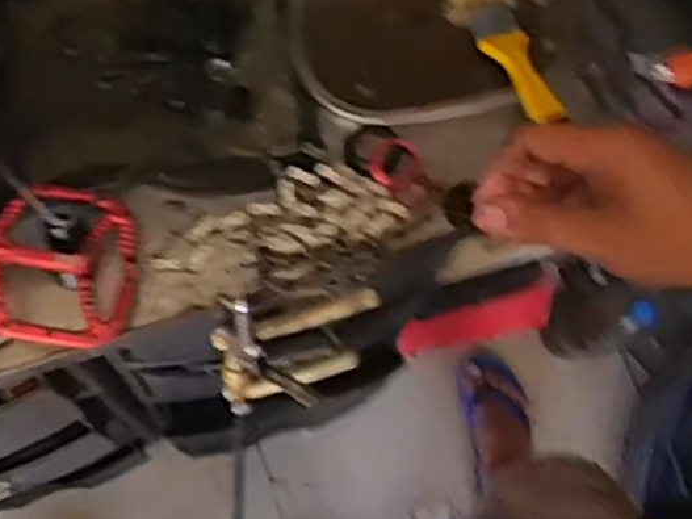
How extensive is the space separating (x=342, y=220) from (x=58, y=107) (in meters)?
0.231

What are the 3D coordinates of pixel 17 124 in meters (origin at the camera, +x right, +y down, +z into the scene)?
(-0.246, -0.101, 0.669)

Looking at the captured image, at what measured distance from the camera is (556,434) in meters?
1.499

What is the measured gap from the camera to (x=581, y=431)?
152.2cm

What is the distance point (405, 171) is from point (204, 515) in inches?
34.23

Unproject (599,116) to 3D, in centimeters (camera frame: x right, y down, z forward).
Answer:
(19.4, -11.4, 74.7)

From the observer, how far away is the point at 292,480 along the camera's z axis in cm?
146.7

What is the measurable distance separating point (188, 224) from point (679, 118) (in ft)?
1.280

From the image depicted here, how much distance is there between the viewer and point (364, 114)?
717 millimetres

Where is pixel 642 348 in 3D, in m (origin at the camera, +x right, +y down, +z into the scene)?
(0.469, 0.138, 1.587)

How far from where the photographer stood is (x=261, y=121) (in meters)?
0.708

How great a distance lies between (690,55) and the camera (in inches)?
29.54

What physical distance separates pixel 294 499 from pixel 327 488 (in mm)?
53

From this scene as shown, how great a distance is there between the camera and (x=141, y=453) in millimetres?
1441

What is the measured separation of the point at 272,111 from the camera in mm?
711

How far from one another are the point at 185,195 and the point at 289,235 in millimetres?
84

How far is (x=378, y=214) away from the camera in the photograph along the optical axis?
698 millimetres
